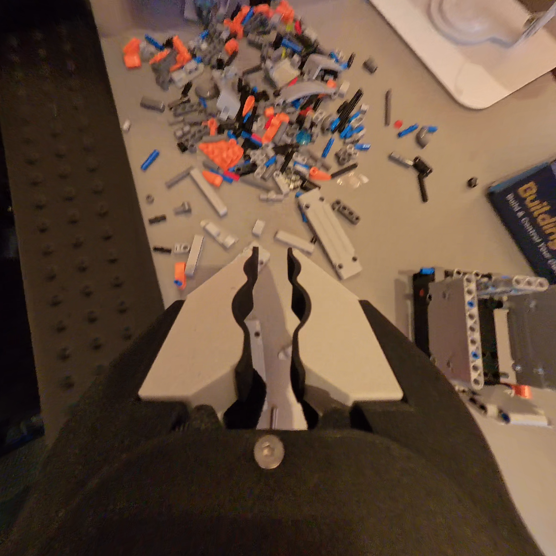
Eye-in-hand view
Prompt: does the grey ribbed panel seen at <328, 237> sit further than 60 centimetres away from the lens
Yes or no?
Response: no

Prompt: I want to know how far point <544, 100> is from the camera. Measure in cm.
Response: 30.5 centimetres

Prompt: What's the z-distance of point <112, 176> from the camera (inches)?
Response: 8.9 inches

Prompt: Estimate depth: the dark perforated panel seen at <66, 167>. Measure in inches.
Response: 8.7 inches

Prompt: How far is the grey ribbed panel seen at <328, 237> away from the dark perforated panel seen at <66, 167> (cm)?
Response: 24.3 centimetres

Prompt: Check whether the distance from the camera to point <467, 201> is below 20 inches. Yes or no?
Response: yes

